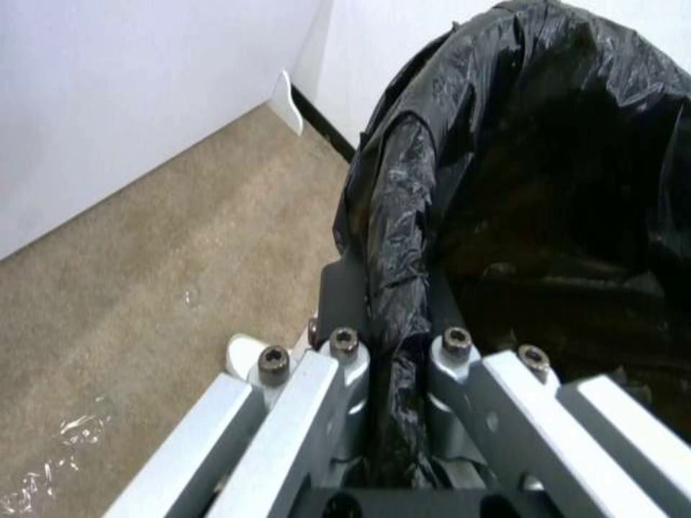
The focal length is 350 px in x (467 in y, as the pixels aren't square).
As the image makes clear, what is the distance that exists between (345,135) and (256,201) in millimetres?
482

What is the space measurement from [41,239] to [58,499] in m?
0.31

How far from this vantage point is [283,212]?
943 millimetres

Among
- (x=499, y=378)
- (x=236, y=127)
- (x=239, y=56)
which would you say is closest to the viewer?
(x=499, y=378)

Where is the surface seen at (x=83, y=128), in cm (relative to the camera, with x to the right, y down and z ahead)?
(-38.3, -14.1, 50.7)

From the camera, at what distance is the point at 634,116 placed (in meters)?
0.16

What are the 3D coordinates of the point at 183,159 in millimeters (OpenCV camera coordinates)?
(-383, -173, 826)

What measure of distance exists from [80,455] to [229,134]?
681 millimetres

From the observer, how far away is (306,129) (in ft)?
4.05

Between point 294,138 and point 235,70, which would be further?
point 294,138

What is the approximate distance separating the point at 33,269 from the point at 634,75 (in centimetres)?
72.3

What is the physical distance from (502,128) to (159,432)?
1.849 ft

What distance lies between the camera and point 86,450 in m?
0.47

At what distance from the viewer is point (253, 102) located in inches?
41.92

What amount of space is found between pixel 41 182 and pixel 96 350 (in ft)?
0.65

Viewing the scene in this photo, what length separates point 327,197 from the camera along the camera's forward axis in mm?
1101

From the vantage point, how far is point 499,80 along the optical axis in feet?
0.50

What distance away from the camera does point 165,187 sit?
756 millimetres

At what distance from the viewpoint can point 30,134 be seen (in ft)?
1.42

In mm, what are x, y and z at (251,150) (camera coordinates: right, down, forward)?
(-266, -228, 994)

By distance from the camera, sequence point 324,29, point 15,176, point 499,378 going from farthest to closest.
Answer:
point 324,29 > point 15,176 > point 499,378

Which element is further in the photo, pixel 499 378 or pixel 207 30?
pixel 207 30

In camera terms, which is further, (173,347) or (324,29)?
(324,29)
